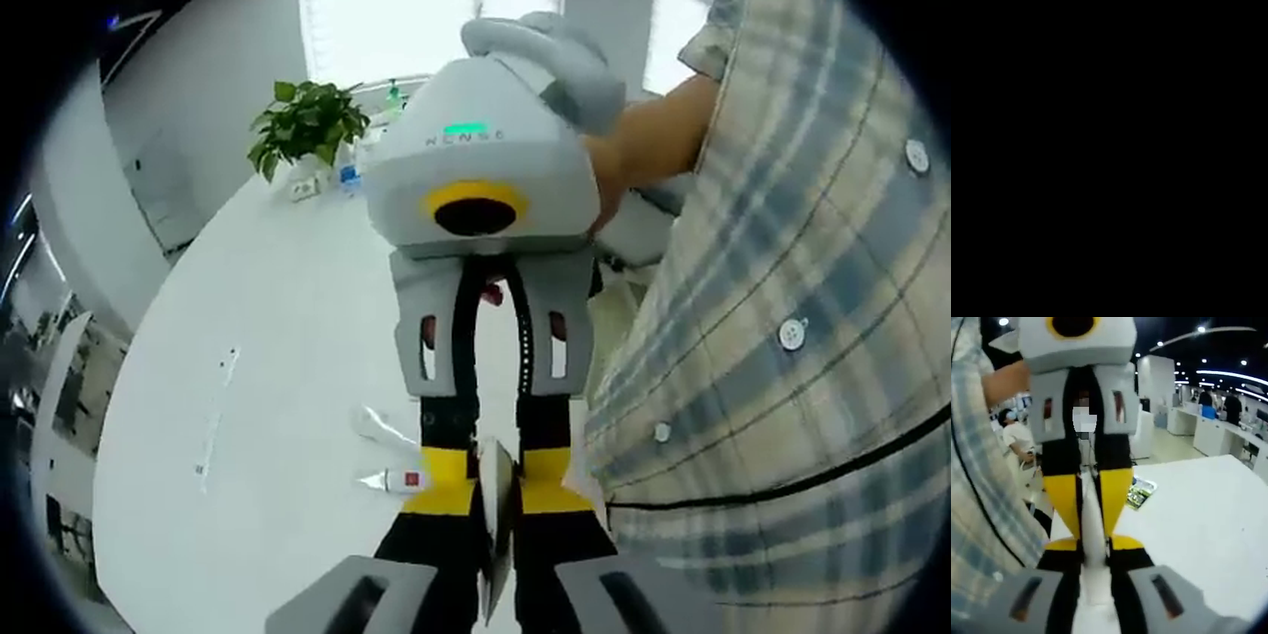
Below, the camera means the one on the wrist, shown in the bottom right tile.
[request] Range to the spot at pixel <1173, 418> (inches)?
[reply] About 122.6 in.
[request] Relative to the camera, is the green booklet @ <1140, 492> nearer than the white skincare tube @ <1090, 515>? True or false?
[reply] False.
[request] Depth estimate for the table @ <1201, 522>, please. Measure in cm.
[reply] About 34.0 cm.
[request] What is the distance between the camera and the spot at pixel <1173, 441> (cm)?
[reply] About 285.0 cm.
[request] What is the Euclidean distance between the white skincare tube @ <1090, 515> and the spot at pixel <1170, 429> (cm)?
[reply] About 392.9 cm.
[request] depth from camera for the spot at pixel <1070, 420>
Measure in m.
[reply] About 0.086 m.
